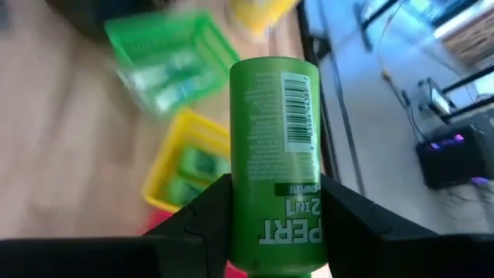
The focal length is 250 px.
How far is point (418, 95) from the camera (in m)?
2.758
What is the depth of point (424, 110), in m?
2.675
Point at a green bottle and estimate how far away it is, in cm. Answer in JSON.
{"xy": [279, 249], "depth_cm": 7.7}
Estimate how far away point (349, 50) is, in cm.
254.1
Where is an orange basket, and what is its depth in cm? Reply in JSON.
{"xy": [196, 131], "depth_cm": 29.9}
